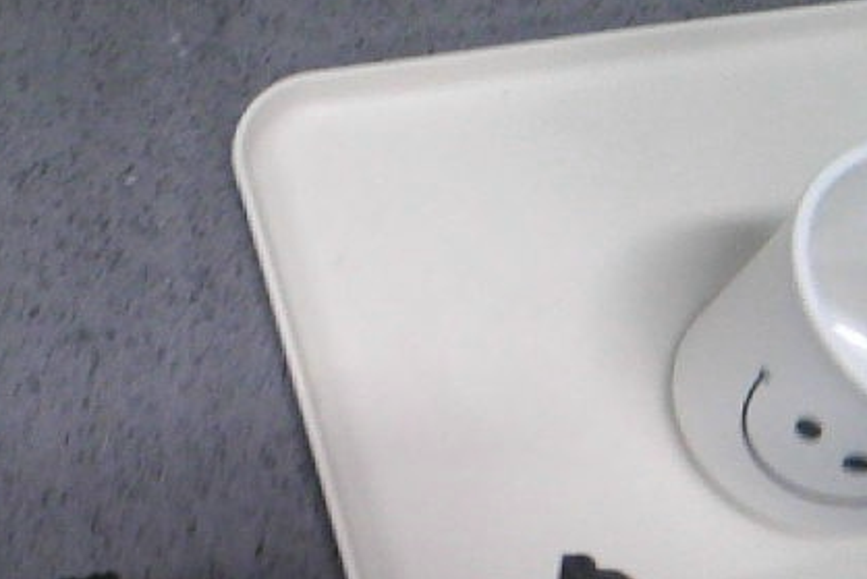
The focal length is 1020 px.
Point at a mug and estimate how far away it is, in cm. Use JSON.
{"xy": [838, 380], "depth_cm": 23.6}
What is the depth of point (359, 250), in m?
0.332
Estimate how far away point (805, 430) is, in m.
0.259
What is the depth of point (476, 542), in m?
0.301
